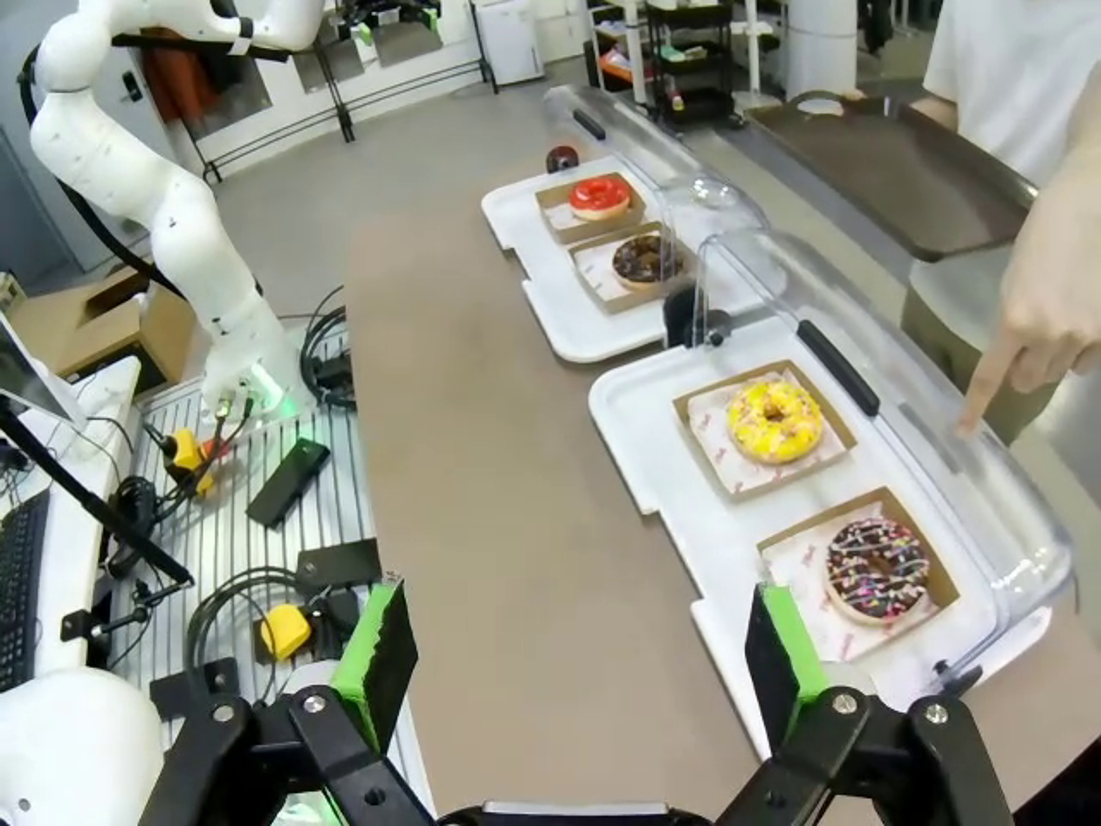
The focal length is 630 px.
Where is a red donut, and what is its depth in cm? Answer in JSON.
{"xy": [597, 198], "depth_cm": 90.1}
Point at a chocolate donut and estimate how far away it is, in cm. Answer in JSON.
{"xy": [878, 563], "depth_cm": 47.1}
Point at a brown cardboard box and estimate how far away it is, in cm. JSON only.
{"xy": [81, 327], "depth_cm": 217.8}
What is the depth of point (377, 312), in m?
0.869
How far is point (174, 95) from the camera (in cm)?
310.6
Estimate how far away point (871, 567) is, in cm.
47.1
